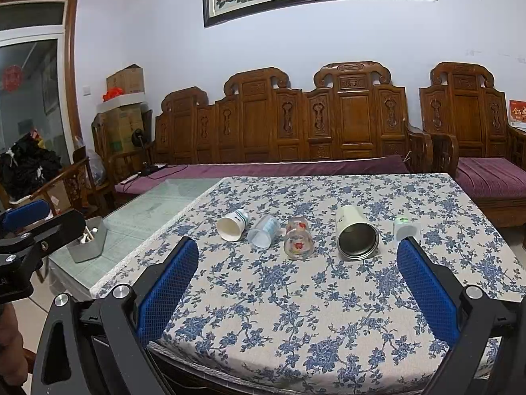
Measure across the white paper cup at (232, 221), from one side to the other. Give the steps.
Real size ~ 6.9 cm
Edges: (228, 213), (240, 237)
Size in the image = sqrt((240 - 228)**2 + (237 - 213)**2) = 27 px
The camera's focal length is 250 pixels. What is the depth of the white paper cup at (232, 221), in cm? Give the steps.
Distance from the camera = focal length * real size / size in the image = 250 * 6.9 / 27 = 63.9 cm
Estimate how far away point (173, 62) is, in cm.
186.5
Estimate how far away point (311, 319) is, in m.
0.359
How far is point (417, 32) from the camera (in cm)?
135.0
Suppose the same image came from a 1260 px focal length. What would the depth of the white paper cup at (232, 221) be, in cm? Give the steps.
Distance from the camera = focal length * real size / size in the image = 1260 * 6.9 / 27 = 322.0 cm
